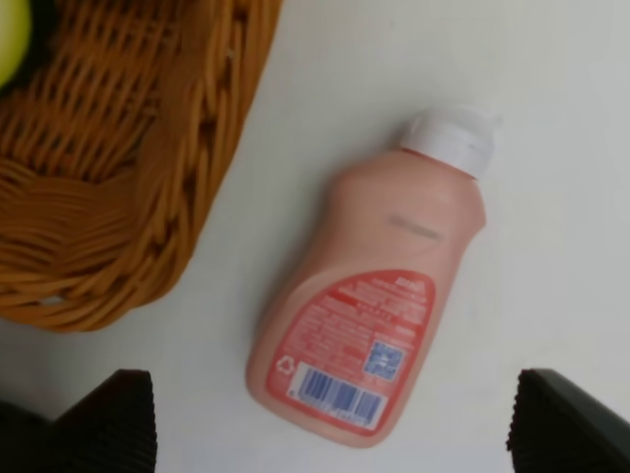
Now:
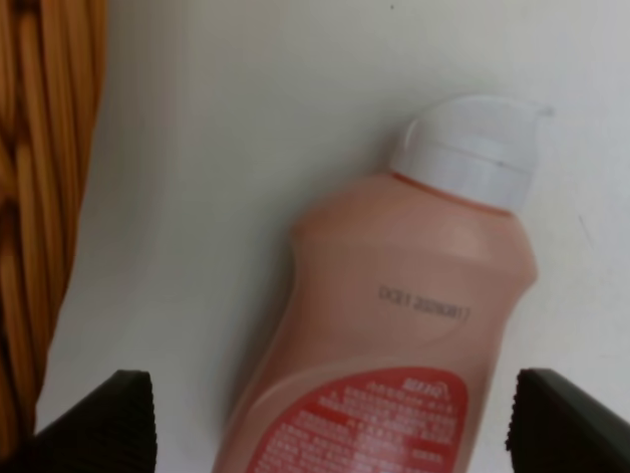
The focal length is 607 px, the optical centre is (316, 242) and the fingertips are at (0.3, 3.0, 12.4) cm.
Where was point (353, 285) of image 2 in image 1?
[372, 214]
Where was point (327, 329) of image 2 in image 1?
[350, 242]
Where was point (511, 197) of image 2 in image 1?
[474, 167]
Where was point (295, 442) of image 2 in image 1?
[319, 317]
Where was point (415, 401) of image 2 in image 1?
[402, 293]
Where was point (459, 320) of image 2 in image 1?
[437, 241]
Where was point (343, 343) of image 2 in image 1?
[360, 251]
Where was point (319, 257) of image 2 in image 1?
[351, 195]
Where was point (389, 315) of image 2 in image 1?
[393, 235]
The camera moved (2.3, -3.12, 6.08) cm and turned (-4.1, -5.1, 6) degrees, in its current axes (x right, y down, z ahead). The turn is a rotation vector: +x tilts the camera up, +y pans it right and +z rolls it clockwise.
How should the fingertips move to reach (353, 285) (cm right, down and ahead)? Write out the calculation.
In image 1: (372, 214)
Lens distortion: small
Without the rotation = (372, 214) rotated by (4.1, 5.1, -6) degrees = (422, 161)
Disparity in y = 161 − 285 = -124 px
Pixels from centre = 161 − 242 = -81 px
Depth = (focal length × move down − pixels from centre × move ahead) / disparity = (607 × (-3.12) − (-81) × 6.08) / (-124) = (-1893.84 − (-492.48)) / (-124) = -1401.36 / (-124) = 11.3 cm
Right of the camera = (x − centre x) × depth / focal length = (353 − 316) × 11.3 / 607 = 0.7 cm
Down from the camera = (y − centre y) × depth / focal length = (285 − 242) × 11.3 / 607 = 0.8 cm
Offset = (right, down, depth) − fingertips = (0.7, 0.8, 11.3) − (0.3, 3.0, 12.4) = (0.4, -2.2, -1.1) cm
Between the fingers? no
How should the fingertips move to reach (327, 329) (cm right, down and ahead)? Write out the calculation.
In image 1: (350, 242)
Lens distortion: small
Without the rotation = (350, 242) rotated by (4.1, 5.1, -6) degrees = (402, 192)
Disparity in y = 192 − 329 = -137 px
Pixels from centre = 192 − 242 = -50 px
Depth = (focal length × move down − pixels from centre × move ahead) / disparity = (607 × (-3.12) − (-50) × 6.08) / (-137) = (-1893.84 − (-304)) / (-137) = -1589.84 / (-137) = 11.6 cm
Right of the camera = (x − centre x) × depth / focal length = (327 − 316) × 11.6 / 607 = 0.2 cm
Down from the camera = (y − centre y) × depth / focal length = (329 − 242) × 11.6 / 607 = 1.7 cm
Offset = (right, down, depth) − fingertips = (0.2, 1.7, 11.6) − (0.3, 3.0, 12.4) = (-0.1, -1.3, -0.8) cm
Between the fingers? maybe
